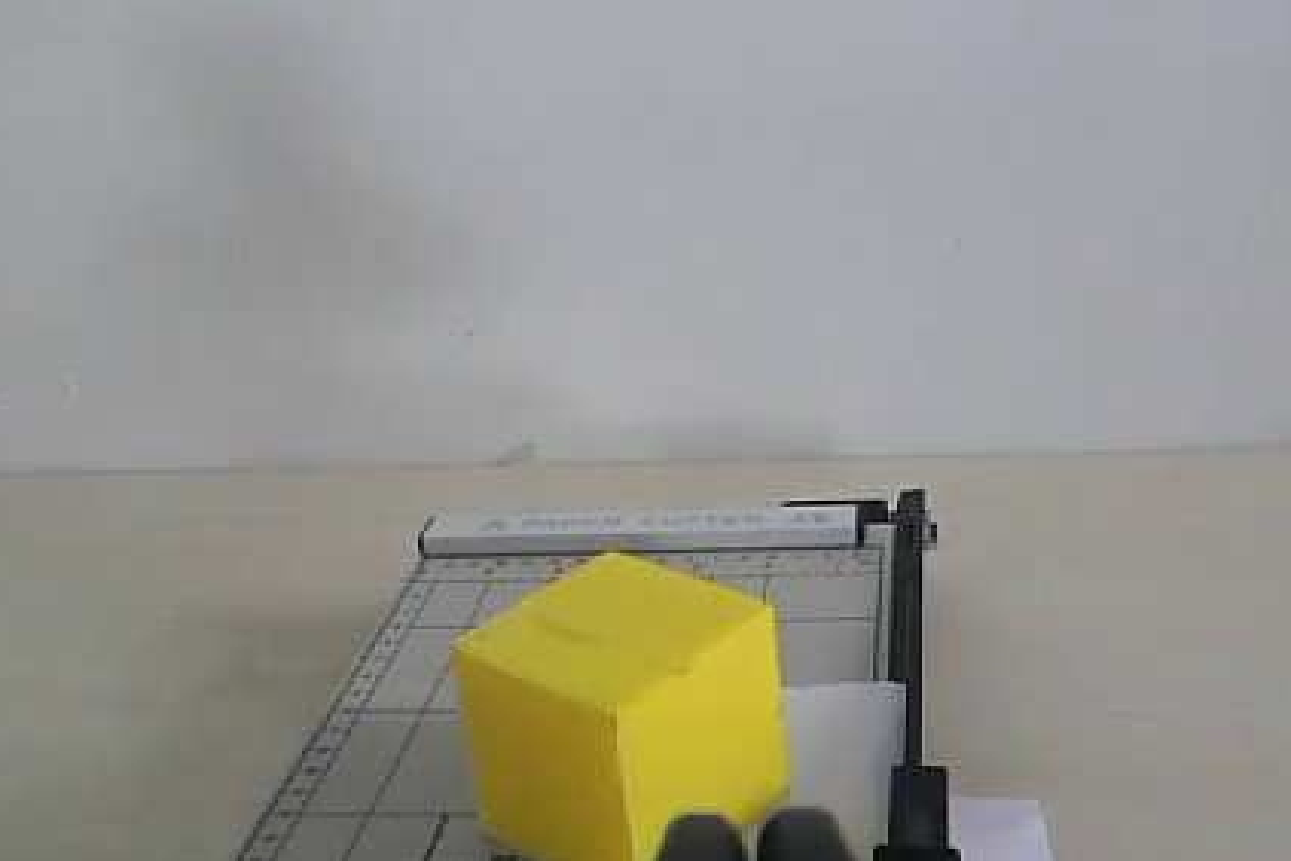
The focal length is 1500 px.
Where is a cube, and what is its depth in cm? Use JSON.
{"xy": [621, 694], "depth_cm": 36.1}
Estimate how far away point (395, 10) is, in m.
0.63
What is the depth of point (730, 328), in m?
0.68
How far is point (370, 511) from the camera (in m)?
0.69
